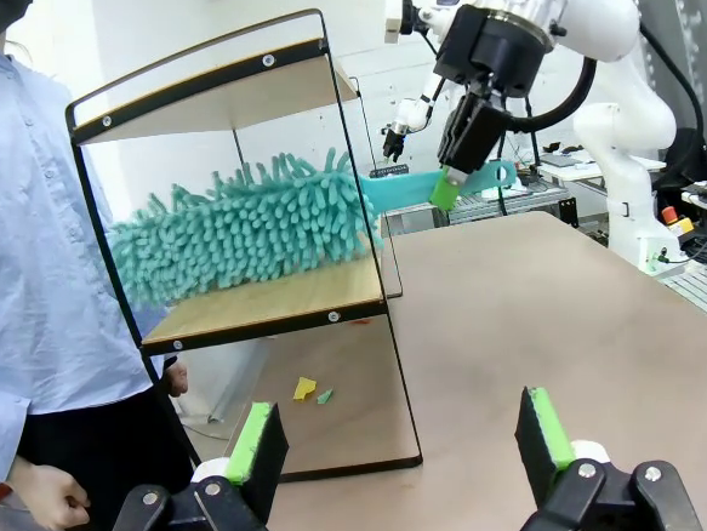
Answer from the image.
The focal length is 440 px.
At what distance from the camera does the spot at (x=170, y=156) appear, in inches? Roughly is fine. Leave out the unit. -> 88
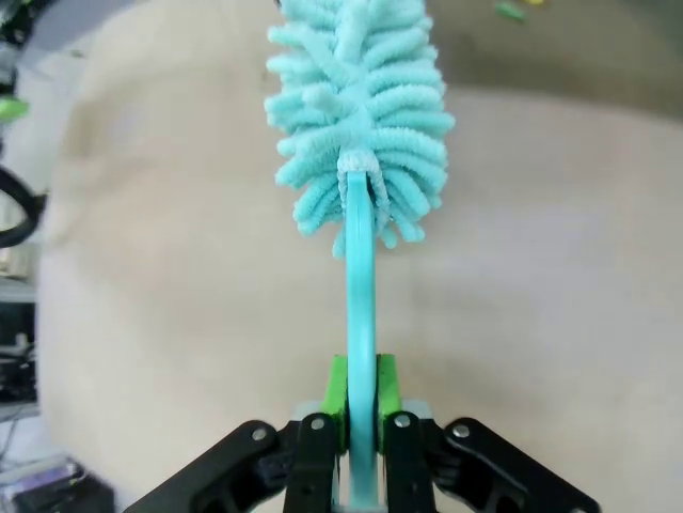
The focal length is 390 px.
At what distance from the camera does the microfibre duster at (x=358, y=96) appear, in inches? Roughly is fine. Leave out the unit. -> 5
